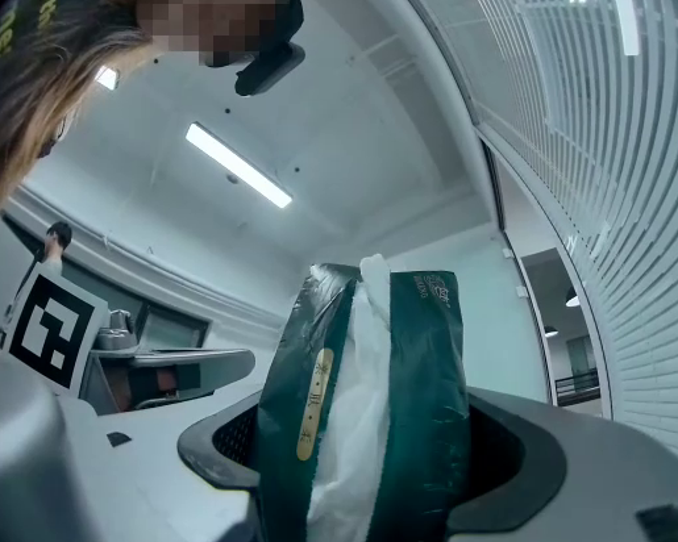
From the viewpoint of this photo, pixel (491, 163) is 95 cm away.
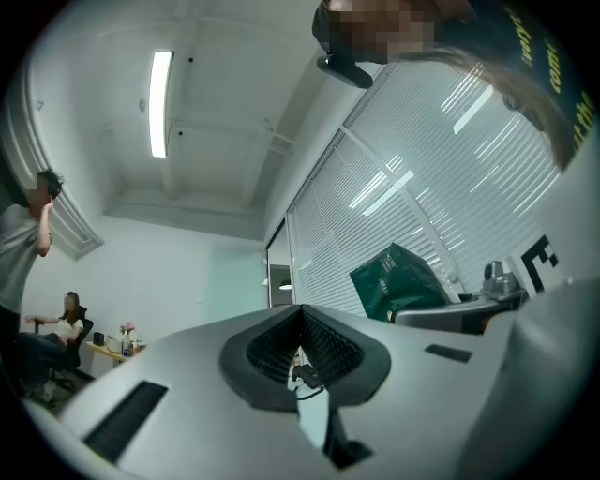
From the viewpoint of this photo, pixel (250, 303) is 181 cm away.
